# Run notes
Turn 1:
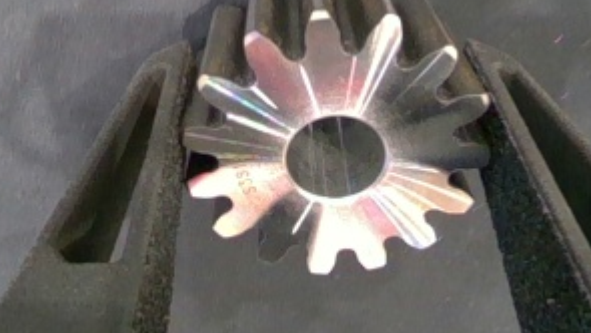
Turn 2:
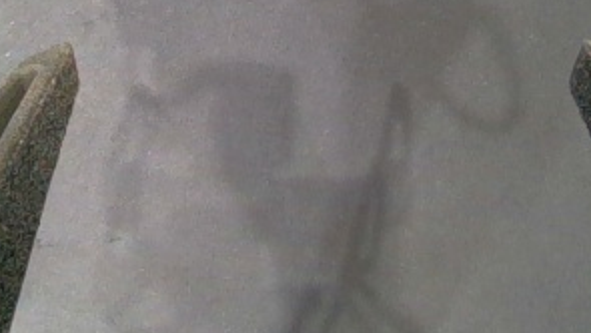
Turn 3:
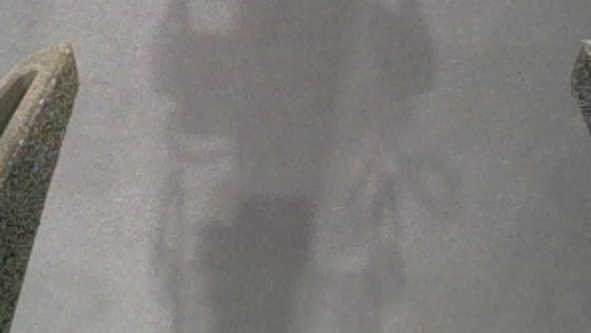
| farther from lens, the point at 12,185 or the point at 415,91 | point at 415,91 |
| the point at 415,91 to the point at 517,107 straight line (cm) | 5 |
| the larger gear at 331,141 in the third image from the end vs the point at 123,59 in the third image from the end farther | point at 123,59 in the third image from the end |
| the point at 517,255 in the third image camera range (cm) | 36 |
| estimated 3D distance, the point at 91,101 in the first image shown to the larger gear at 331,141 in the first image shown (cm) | 6 |
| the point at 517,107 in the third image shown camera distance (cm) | 33 |
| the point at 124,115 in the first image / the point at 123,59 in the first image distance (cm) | 3 |
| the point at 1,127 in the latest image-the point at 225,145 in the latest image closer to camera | point at 1,127 in the latest image |
